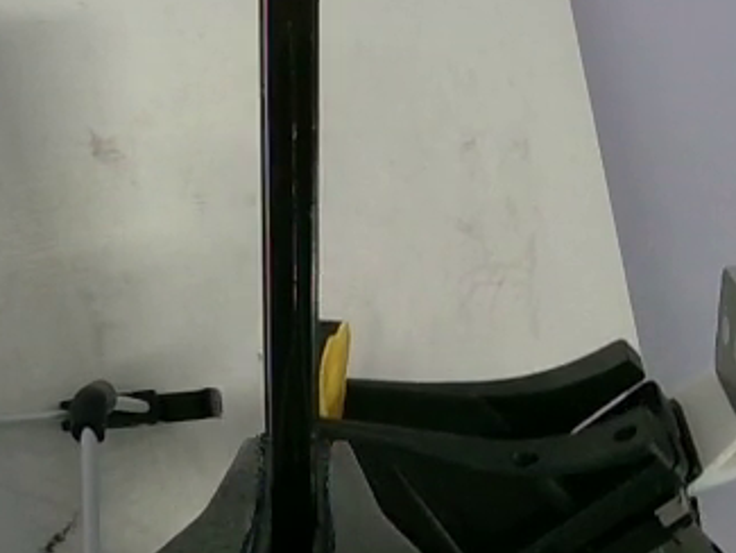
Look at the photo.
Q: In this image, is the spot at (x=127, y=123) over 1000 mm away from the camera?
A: no
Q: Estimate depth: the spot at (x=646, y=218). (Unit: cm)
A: The spot at (x=646, y=218) sits about 93.9 cm away.
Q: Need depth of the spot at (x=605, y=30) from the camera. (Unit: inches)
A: 36.5 in.
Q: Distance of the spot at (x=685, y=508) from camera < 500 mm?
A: yes
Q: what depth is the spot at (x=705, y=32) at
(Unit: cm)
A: 87.7 cm.
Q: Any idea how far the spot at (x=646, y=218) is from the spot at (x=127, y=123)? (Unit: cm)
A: 66.0 cm
